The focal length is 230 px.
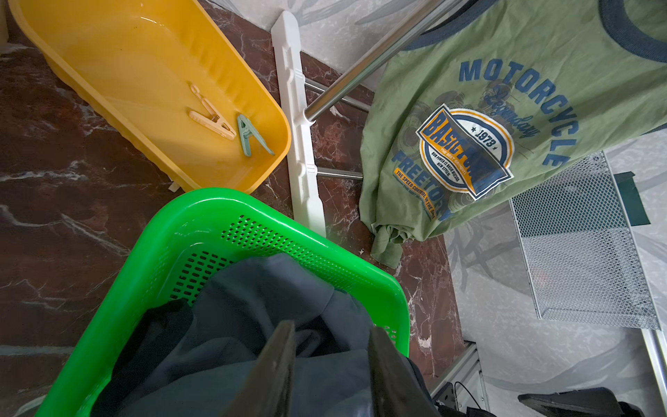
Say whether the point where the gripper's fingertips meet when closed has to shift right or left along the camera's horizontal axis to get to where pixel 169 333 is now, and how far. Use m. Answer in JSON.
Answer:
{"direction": "left", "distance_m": 0.142}

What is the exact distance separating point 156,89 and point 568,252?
835 millimetres

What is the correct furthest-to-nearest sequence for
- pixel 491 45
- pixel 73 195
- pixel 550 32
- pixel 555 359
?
pixel 555 359 → pixel 491 45 → pixel 550 32 → pixel 73 195

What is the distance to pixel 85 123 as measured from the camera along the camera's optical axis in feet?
0.796

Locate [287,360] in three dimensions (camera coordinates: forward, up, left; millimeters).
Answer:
(80, -49, 15)

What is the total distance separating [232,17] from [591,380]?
3.468 feet

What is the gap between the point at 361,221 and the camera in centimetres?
49.6

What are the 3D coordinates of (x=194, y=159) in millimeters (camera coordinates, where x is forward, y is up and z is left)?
(301, 58, 178)

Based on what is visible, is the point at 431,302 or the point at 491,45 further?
the point at 431,302

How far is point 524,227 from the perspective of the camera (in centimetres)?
57.1

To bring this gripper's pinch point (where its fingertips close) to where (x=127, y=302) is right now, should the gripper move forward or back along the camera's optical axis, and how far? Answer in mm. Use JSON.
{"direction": "forward", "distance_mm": 73}

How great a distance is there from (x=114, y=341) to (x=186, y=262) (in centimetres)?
11.4

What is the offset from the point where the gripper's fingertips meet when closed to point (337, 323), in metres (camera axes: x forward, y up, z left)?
(0.200, -0.086, -0.006)

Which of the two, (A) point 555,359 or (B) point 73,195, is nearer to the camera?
(B) point 73,195

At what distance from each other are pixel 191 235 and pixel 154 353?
4.28 inches

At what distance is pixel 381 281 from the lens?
36.3 cm

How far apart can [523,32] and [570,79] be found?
0.284 feet

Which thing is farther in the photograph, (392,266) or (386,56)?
(392,266)

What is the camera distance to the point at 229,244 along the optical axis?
11.76 inches

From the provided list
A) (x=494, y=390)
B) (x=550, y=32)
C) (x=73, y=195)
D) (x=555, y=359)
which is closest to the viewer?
(x=73, y=195)

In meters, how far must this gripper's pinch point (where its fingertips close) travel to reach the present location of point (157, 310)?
0.214

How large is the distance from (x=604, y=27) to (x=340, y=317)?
0.458m

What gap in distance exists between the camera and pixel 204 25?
290 millimetres

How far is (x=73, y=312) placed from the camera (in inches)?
8.33

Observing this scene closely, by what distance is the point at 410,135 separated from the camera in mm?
440

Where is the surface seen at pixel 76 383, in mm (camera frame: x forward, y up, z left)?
(144, -101, 157)

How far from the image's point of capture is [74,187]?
22.8 centimetres
